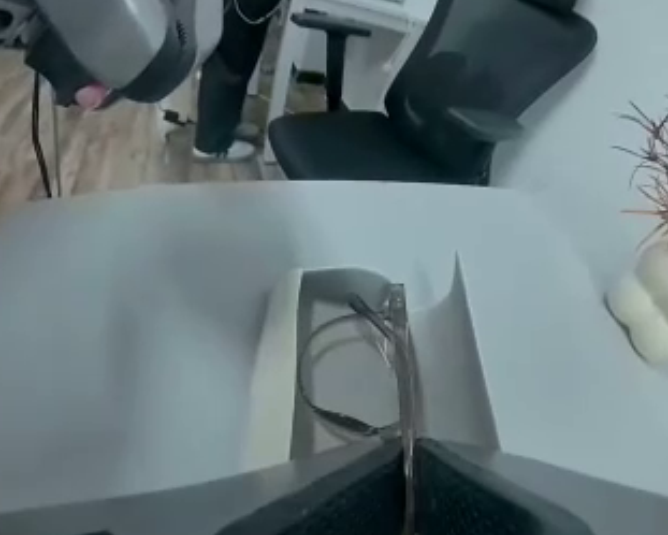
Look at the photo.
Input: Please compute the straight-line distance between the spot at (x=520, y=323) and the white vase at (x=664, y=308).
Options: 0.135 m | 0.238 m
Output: 0.135 m
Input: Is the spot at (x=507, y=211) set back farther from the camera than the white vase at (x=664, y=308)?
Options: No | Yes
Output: Yes
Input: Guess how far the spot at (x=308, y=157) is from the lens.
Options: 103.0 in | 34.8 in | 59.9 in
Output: 34.8 in
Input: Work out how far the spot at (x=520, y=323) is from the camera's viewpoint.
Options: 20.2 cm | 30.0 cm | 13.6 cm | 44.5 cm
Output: 20.2 cm
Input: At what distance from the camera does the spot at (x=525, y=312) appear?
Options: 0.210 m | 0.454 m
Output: 0.210 m
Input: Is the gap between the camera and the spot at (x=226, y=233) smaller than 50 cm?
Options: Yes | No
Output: Yes
